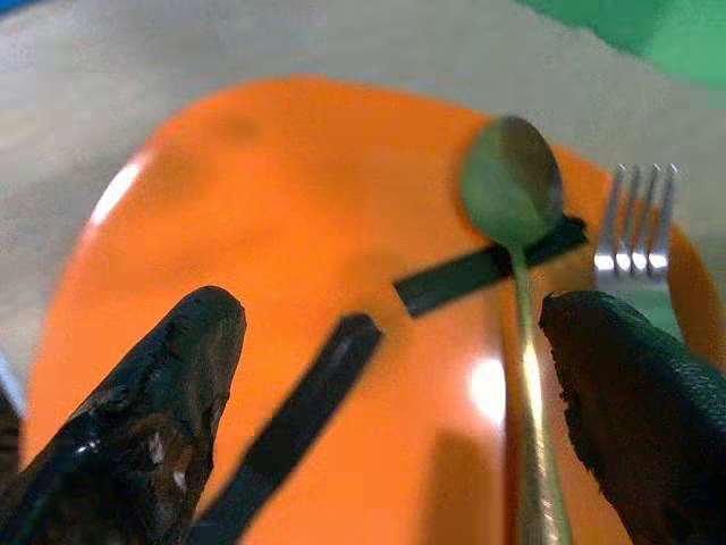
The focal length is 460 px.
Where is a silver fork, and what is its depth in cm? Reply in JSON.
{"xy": [631, 263], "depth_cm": 16.1}
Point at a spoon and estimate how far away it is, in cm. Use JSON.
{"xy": [513, 182], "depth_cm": 18.4}
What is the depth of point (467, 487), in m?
0.129
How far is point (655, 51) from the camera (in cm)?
24.1
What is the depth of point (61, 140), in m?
0.220
